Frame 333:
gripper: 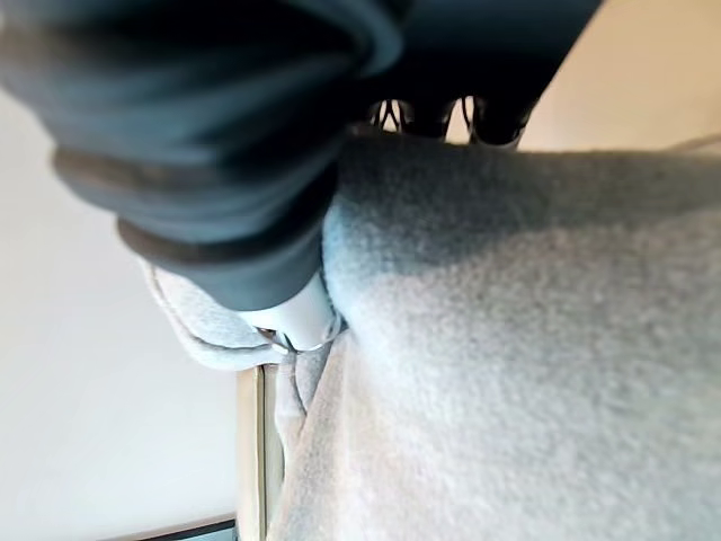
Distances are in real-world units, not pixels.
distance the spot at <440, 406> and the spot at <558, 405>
That's roughly 24mm.
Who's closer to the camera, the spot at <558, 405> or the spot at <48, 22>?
It looks like the spot at <48, 22> is nearer.
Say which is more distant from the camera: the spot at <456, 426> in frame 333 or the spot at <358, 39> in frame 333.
the spot at <456, 426> in frame 333
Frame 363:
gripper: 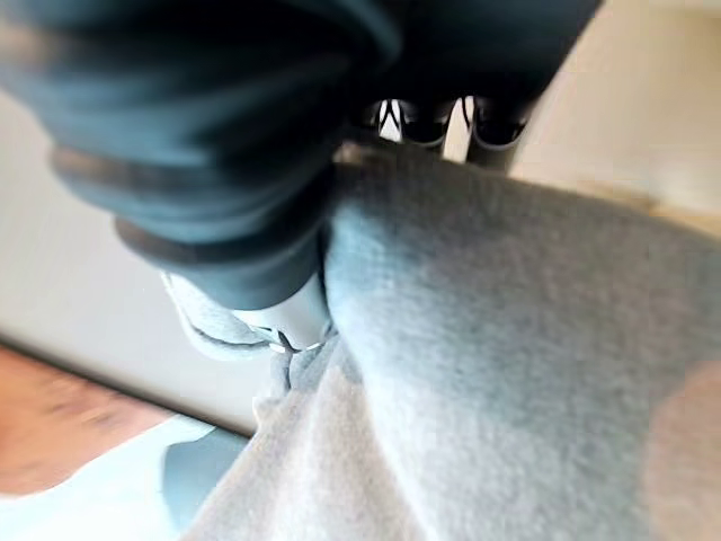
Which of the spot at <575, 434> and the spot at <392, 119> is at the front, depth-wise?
Should be the spot at <575, 434>.
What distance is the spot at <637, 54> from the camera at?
395mm or so.
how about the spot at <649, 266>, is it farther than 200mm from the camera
no
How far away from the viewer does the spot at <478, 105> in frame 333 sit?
88mm, roughly.
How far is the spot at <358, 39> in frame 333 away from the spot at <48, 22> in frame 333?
Around 38mm, point to point.
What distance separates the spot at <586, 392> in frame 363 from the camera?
The camera is 77mm from the spot at <586, 392> in frame 363.
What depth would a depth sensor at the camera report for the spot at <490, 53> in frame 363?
Approximately 63mm.
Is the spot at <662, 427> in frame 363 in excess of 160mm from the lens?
no
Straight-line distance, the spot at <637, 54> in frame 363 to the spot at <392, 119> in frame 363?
I'd say 465mm.
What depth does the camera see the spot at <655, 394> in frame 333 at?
The camera is 68mm from the spot at <655, 394> in frame 333.
